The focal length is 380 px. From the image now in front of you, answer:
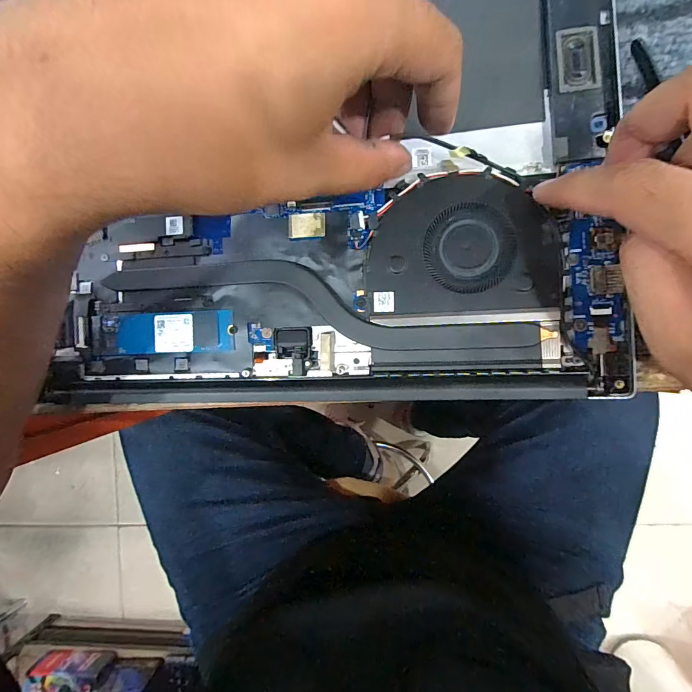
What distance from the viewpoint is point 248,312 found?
0.20 m

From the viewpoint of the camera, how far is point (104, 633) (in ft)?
3.65

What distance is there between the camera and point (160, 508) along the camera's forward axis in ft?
1.49

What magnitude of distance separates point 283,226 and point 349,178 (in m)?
0.07

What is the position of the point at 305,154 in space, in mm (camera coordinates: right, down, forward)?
(-12, -58, 110)

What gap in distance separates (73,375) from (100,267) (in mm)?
64

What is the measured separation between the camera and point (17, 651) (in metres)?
1.07

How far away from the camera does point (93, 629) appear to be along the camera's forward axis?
110.8cm

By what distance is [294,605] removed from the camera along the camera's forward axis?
0.40 meters

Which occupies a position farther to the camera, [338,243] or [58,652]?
[58,652]

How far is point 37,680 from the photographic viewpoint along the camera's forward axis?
0.96m

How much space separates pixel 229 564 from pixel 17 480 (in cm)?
97.9

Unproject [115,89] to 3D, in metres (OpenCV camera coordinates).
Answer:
(-0.050, -0.056, 0.079)

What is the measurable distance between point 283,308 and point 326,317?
24 mm

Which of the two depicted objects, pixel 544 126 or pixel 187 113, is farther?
pixel 544 126

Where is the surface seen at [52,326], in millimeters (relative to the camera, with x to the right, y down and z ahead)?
(-112, -8, 144)

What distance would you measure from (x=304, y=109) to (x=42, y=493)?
1378mm

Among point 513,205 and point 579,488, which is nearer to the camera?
point 513,205

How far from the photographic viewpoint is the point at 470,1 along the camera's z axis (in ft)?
0.58

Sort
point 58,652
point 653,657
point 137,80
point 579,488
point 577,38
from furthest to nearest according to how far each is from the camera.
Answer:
point 58,652
point 653,657
point 579,488
point 577,38
point 137,80

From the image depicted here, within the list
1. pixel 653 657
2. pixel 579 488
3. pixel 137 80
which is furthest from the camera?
pixel 653 657

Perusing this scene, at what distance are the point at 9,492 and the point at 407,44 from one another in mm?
1404

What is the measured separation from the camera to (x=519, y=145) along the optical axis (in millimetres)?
178
